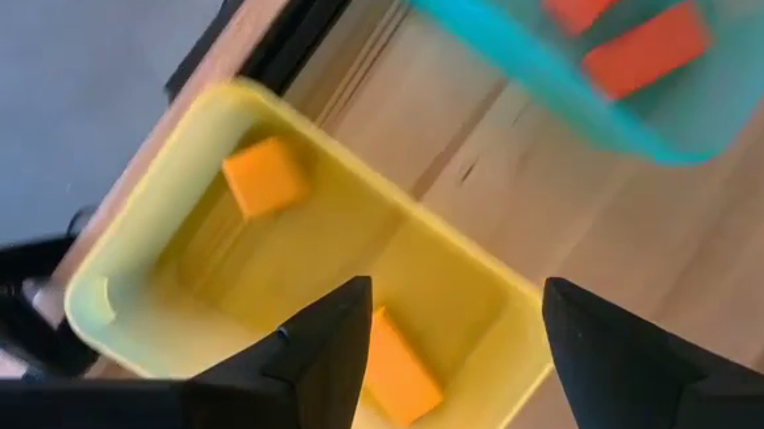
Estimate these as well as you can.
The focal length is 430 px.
### Which way should the orange block at (662, 44) slide to reach the nearer side edge of the photo, left or right?
right

### Would it be wrong to say the part of the teal bin at (674, 126) is in the left half of the picture?
yes

### To stop the orange cube at (262, 173) from being pushed sideways into the orange block at (662, 44), which side of the orange cube at (262, 173) should a stopper go on, right or left, as the camera sees it?
right

### Moving sideways at a steady speed, the orange cube at (262, 173) would exit the picture quickest by heading which way, right or left?
left

